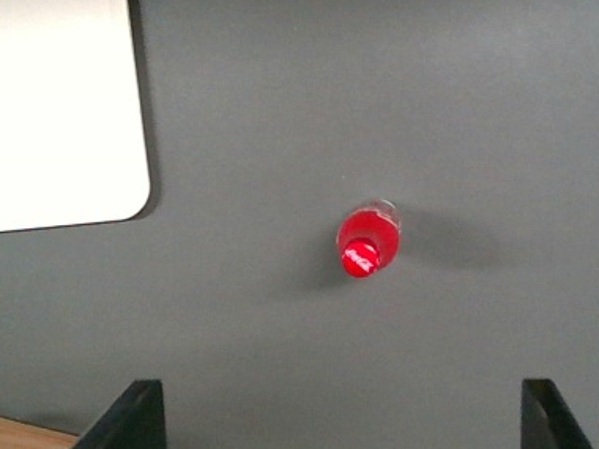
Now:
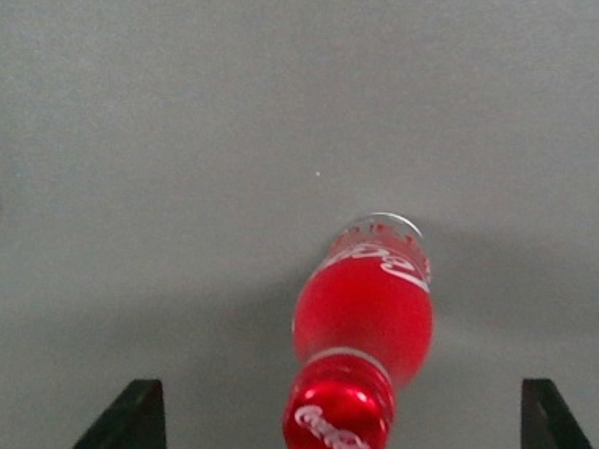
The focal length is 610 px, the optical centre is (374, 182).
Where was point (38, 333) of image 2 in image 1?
[184, 259]
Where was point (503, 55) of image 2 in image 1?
[443, 117]
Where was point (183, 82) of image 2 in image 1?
[272, 125]
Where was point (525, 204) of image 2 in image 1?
[452, 196]
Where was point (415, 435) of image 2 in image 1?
[390, 321]
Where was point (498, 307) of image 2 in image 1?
[437, 251]
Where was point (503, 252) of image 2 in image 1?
[440, 221]
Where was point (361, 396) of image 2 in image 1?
[370, 248]
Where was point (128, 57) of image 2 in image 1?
[243, 110]
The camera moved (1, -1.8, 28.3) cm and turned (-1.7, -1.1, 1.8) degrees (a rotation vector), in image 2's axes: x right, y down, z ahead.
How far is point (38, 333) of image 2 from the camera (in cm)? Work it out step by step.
In image 1: (184, 259)
Lens distortion: small
With the camera's turn undone = (184, 259) rotated by (1.7, 1.1, -1.8) degrees = (200, 246)
Parallax in x = 200 − 38 = 162 px
Pixels from centre = 200 − 374 = -174 px
Depth = (focal length × move right − pixels from centre × move ahead) / parallax = (610 × 1 − (-174) × 28.3) / 162 = (610 − (-4924.2)) / 162 = 5534.2 / 162 = 34.2 cm
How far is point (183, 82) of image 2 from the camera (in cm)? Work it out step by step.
In image 1: (272, 125)
Lens distortion: small
With the camera's turn undone = (272, 125) rotated by (1.7, 1.1, -1.8) degrees = (282, 110)
Parallax in x = 282 − 183 = 99 px
Pixels from centre = 282 − 374 = -92 px
Depth = (focal length × move right − pixels from centre × move ahead) / parallax = (610 × 1 − (-92) × 28.3) / 99 = (610 − (-2603.6)) / 99 = 3213.6 / 99 = 32.5 cm
